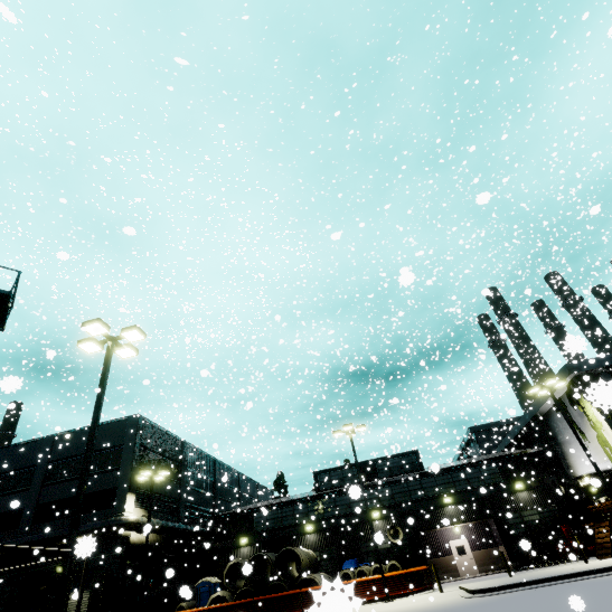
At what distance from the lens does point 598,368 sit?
24375mm

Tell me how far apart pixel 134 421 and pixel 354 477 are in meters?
21.5

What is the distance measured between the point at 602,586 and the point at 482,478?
54.5 ft

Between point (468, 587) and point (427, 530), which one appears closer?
point (468, 587)

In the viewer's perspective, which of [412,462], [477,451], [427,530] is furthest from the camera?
[477,451]

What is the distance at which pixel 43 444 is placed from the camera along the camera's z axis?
1204 inches

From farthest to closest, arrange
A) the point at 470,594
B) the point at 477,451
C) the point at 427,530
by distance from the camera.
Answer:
the point at 477,451 → the point at 427,530 → the point at 470,594

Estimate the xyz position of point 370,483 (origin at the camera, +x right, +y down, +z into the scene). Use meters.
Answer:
(5.81, 16.09, 32.00)

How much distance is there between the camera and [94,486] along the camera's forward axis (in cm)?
2765

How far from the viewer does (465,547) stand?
29.7m

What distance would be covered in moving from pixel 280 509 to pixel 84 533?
15701 mm

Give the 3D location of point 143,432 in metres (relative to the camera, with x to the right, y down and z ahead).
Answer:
(-14.17, 11.10, 30.80)

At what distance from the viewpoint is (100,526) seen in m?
24.3

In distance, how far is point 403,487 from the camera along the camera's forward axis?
31585mm

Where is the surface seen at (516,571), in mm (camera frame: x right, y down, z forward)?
(13958, 17685, 23664)

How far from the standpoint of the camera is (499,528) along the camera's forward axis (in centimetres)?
2839

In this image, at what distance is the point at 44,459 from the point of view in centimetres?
2973

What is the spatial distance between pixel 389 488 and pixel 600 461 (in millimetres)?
15643

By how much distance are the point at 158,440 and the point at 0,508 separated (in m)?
12.5

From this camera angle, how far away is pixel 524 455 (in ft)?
102

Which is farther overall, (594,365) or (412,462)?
(412,462)

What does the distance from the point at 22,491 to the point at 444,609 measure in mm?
32285

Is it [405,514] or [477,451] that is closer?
[405,514]
